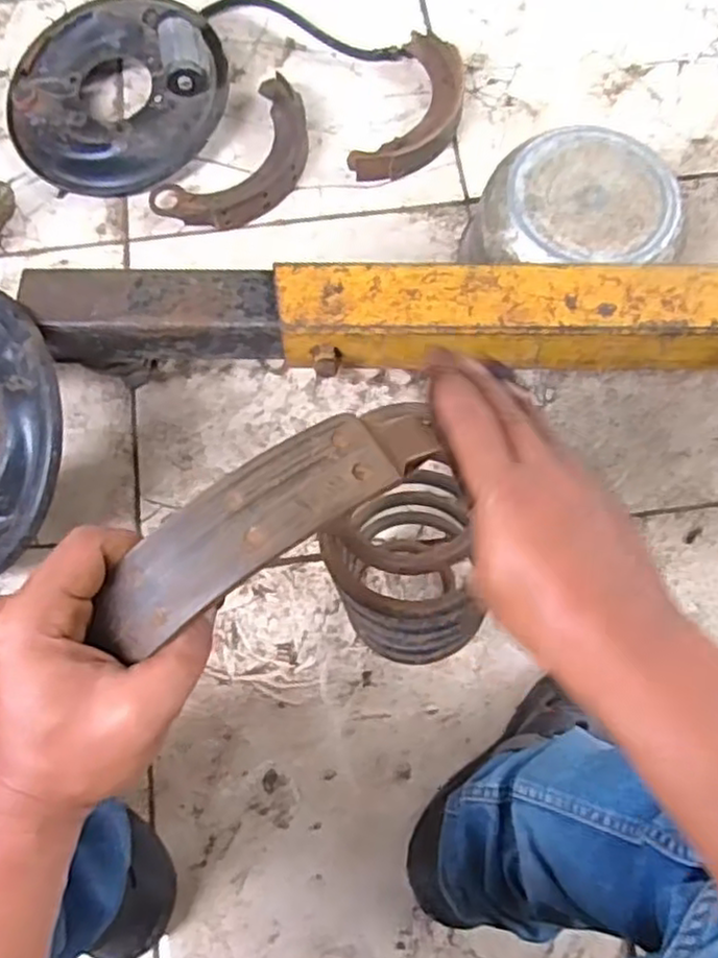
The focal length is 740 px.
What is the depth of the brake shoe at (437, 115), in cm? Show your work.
Edge pixels: (435, 35), (361, 183)
True span parallel to the image plane ≈ 20.2 cm
Span in the image = √((435 - 361)² + (183 - 35)²) = 165 px
Distance = focal length · true span / span in the image = 740 · 20.2 / 165 = 90.6 cm
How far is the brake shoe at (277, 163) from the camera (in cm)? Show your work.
Edge pixels: (158, 215), (292, 85)
True span parallel to the image plane ≈ 22.3 cm
Span in the image = √((292 - 158)² + (215 - 85)²) = 187 px
Distance = focal length · true span / span in the image = 740 · 22.3 / 187 = 88.2 cm
